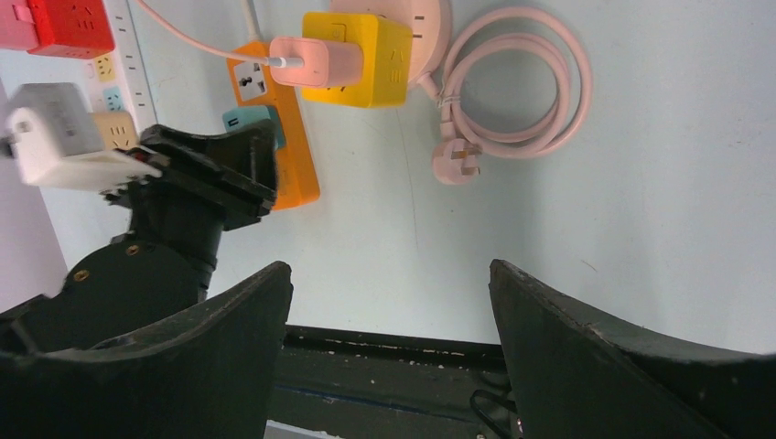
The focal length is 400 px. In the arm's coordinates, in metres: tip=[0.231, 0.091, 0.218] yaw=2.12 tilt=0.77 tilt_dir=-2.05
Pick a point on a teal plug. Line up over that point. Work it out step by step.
Teal plug: pixel (241, 116)
Going straight down, the gripper lands at: (501, 187)
Offset right in the image ~ -0.213 m
Offset up in the image ~ 0.058 m
Image right, in the arm's axes = (cos(yaw), sin(yaw)) = (cos(2.12), sin(2.12)) = (-0.522, 0.853)
Image up, in the arm's axes = (-sin(yaw), cos(yaw)) = (-0.853, -0.522)
Move = offset right * image right + offset up * image up = -0.213 * (-0.522, 0.853) + 0.058 * (-0.853, -0.522) = (0.062, -0.212) m
New position = tip + move = (0.231, 0.091) + (0.062, -0.212) = (0.293, -0.121) m
Length of the move = sqrt(0.062**2 + (-0.212)**2) = 0.221 m
Lined up to begin with (within 0.02 m)? 0.221 >= 0.02, so no
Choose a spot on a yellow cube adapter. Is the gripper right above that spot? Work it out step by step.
Yellow cube adapter: pixel (381, 36)
Going straight down, the gripper lands at: (501, 187)
Offset right in the image ~ -0.067 m
Offset up in the image ~ 0.108 m
Image right, in the arm's axes = (cos(yaw), sin(yaw)) = (cos(2.12), sin(2.12)) = (-0.522, 0.853)
Image up, in the arm's axes = (-sin(yaw), cos(yaw)) = (-0.853, -0.522)
Move = offset right * image right + offset up * image up = -0.067 * (-0.522, 0.853) + 0.108 * (-0.853, -0.522) = (-0.057, -0.114) m
New position = tip + move = (0.231, 0.091) + (-0.057, -0.114) = (0.174, -0.023) m
Length of the move = sqrt((-0.057)**2 + (-0.114)**2) = 0.127 m
Lined up (within 0.02 m)? 0.127 >= 0.02, so no
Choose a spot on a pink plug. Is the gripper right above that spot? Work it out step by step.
Pink plug: pixel (332, 69)
Going straight down, the gripper lands at: (501, 187)
Offset right in the image ~ -0.077 m
Offset up in the image ~ 0.083 m
Image right, in the arm's axes = (cos(yaw), sin(yaw)) = (cos(2.12), sin(2.12)) = (-0.522, 0.853)
Image up, in the arm's axes = (-sin(yaw), cos(yaw)) = (-0.853, -0.522)
Move = offset right * image right + offset up * image up = -0.077 * (-0.522, 0.853) + 0.083 * (-0.853, -0.522) = (-0.031, -0.109) m
New position = tip + move = (0.231, 0.091) + (-0.031, -0.109) = (0.200, -0.018) m
Length of the move = sqrt((-0.031)**2 + (-0.109)**2) = 0.113 m
Lined up (within 0.02 m)? 0.113 >= 0.02, so no
